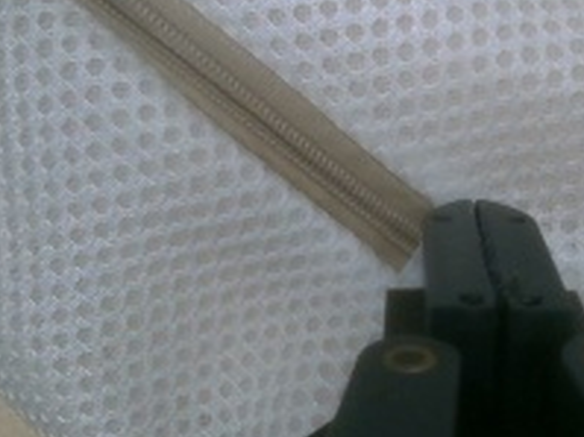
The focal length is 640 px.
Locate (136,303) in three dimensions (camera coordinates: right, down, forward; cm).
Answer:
(-2.7, 1.5, 12.1)

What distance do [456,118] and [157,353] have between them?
0.067 meters

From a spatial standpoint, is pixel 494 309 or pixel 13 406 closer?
pixel 494 309

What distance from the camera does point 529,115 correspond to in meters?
0.103

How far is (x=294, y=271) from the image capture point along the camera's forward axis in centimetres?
11.2

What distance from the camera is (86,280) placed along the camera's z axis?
12.3 centimetres

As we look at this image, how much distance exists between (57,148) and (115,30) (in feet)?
0.078

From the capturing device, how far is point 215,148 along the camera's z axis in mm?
118

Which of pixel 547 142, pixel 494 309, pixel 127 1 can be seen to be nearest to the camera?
pixel 494 309

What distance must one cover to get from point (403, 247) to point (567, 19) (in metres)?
0.049

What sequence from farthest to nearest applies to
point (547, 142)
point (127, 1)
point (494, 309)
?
point (127, 1) → point (547, 142) → point (494, 309)

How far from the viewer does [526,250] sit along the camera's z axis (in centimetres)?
7.5

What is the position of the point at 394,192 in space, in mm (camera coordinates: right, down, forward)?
(17, -4, 104)

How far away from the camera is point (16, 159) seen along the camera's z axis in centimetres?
12.8

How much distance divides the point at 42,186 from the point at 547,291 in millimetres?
95

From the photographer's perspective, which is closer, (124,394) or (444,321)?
(444,321)

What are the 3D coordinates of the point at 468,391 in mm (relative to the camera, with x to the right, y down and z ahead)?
(18, 18, 63)

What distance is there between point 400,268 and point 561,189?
0.031 metres

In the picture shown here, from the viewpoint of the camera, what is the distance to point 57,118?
0.124m

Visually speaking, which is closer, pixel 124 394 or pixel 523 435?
pixel 523 435

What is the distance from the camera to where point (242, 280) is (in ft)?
0.386

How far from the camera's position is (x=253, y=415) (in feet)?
0.354

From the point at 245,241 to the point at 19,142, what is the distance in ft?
0.150
